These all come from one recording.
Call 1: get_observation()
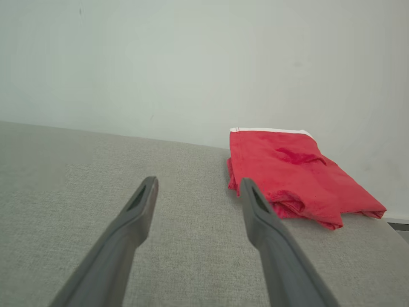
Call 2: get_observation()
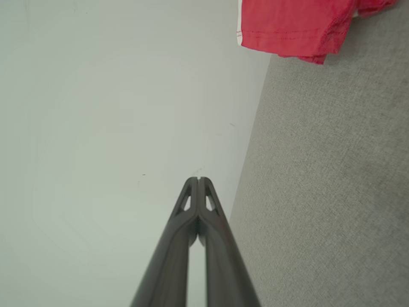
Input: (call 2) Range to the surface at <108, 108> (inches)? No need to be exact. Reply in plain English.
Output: Depth: 21 in.
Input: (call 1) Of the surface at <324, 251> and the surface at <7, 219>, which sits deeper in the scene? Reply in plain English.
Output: The surface at <324, 251> is the farther one.
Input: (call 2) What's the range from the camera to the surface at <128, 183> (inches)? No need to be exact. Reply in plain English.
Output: Maybe 22 in.
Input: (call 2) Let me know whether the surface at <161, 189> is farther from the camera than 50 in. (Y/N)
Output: N.
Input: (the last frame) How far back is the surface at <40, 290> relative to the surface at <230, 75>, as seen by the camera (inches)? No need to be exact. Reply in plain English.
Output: Around 5 in, I think.
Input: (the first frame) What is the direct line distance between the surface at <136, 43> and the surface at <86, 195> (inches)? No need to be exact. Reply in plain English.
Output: Just about 18 in.
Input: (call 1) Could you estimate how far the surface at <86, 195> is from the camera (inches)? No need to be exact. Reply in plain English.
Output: Approximately 10 in.
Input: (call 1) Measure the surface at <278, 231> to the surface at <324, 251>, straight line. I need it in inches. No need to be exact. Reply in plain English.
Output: approx 9 in
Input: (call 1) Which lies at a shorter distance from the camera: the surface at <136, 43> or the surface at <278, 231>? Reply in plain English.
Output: Going with the surface at <278, 231>.
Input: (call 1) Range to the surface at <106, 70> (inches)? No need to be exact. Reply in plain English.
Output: Its depth is about 23 in.
